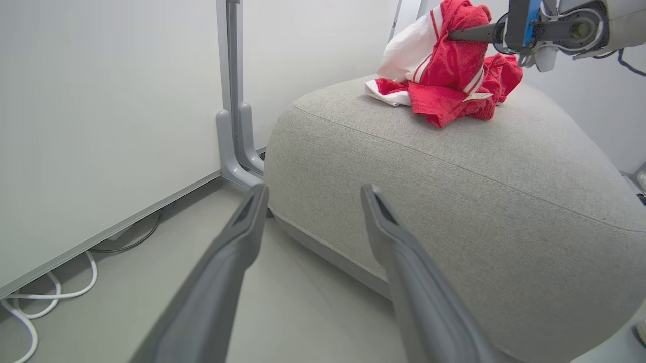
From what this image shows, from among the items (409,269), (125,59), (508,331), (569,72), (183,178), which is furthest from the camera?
(569,72)

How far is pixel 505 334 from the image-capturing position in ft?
1.008

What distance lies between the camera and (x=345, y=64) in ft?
3.384

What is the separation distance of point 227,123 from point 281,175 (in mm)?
266

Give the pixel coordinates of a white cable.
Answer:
(66,296)

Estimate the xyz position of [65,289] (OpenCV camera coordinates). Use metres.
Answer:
(-0.470, 0.210, 0.421)

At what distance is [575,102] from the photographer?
0.968 m

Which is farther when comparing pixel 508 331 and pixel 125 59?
pixel 125 59

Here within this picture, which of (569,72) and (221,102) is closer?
(221,102)

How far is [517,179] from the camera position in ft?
0.905

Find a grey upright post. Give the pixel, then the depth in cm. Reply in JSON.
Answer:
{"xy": [230, 126], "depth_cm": 62.4}

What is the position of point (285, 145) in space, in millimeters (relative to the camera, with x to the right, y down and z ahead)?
(-62, -48, 417)

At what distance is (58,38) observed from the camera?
0.299m

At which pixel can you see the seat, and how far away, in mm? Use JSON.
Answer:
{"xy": [453, 177], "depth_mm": 295}

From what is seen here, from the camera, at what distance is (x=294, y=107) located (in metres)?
0.428

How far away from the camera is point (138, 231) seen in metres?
0.546

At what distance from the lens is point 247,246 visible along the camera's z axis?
0.262ft

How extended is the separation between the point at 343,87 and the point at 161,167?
16.03 inches

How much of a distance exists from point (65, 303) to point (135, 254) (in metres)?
0.131

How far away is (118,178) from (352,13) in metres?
0.921
